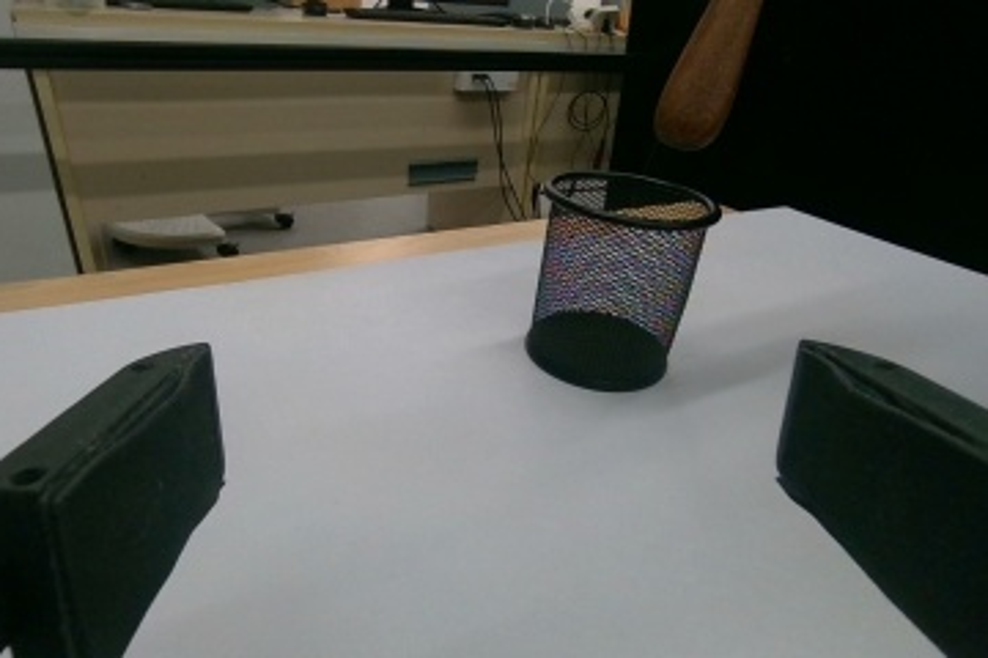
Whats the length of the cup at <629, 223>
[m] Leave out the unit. 0.124
